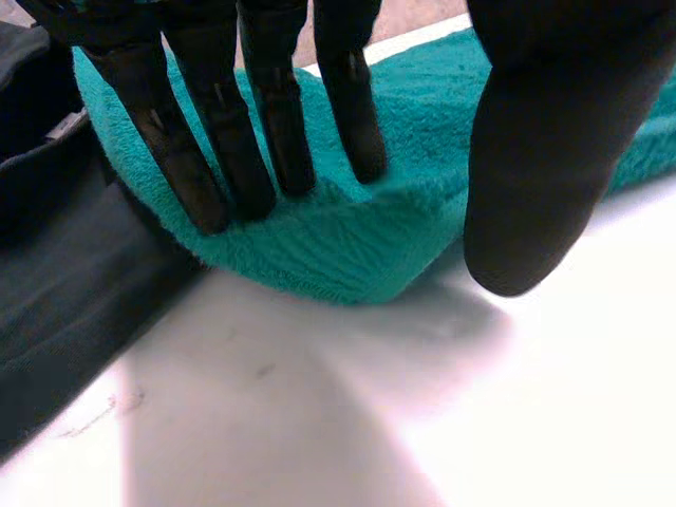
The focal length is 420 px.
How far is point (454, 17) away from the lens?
0.821m

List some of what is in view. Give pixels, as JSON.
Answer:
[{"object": "towel", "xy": [349, 255]}]
